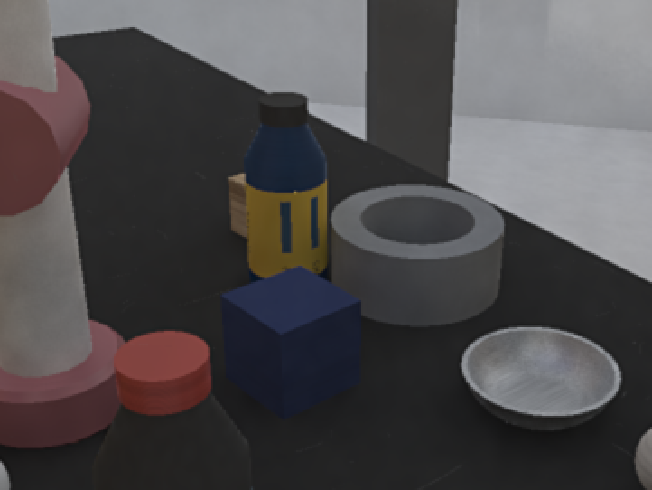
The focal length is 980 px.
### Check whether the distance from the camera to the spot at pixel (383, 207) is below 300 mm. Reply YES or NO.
NO.

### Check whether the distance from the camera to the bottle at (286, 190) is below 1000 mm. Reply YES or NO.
YES.

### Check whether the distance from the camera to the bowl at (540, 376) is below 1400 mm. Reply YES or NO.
YES.

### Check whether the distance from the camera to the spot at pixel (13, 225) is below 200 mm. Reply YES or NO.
NO.

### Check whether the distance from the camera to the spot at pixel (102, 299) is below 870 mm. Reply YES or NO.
YES.

